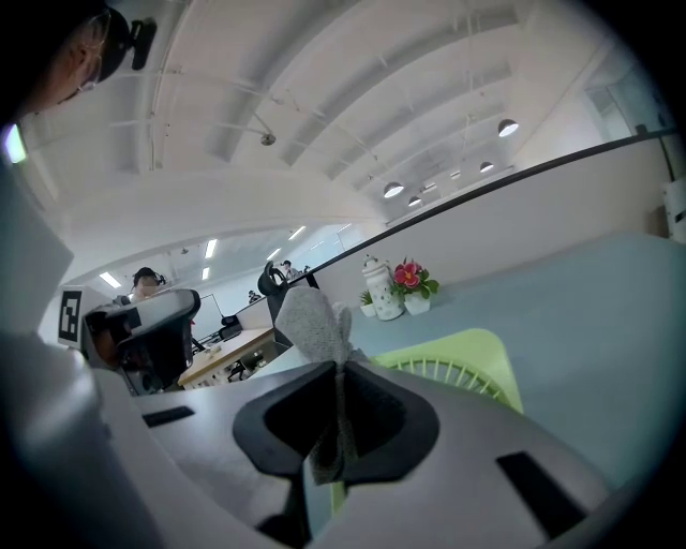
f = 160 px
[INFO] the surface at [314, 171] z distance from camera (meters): 3.74
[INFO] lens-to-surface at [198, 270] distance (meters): 3.81
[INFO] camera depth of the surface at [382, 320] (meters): 0.47
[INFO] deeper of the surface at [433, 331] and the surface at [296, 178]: surface at [296, 178]
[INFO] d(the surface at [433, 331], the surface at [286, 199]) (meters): 3.45
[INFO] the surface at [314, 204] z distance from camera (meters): 3.57
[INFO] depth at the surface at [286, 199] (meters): 3.00
